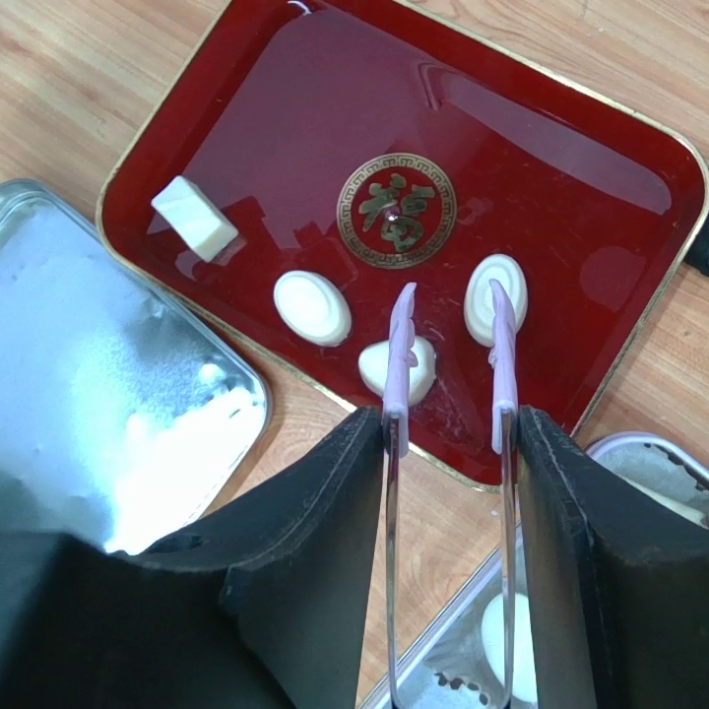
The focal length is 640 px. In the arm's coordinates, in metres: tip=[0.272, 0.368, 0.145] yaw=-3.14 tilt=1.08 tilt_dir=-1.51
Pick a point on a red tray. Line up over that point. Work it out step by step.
Red tray: pixel (339, 95)
Where the gripper would land: (481, 449)
Gap right in the image ≈ -0.066 m
Gap up in the image ≈ 0.167 m
Image right, in the arm's axes = (cos(yaw), sin(yaw)) = (cos(-3.14), sin(-3.14)) = (-1.000, -0.002)
Image up, in the arm's axes = (-sin(yaw), cos(yaw)) = (0.002, -1.000)
Move = gap right * image right + gap up * image up = -0.066 * (-1.000, -0.002) + 0.167 * (0.002, -1.000) = (0.066, -0.167) m
Goal = tip + move = (0.272, 0.368) + (0.066, -0.167) = (0.338, 0.201) m
Distance to move = sqrt(0.066^2 + (-0.167)^2) = 0.180 m
Lined up to begin with (within 0.02 m)? 0.180 >= 0.02, so no
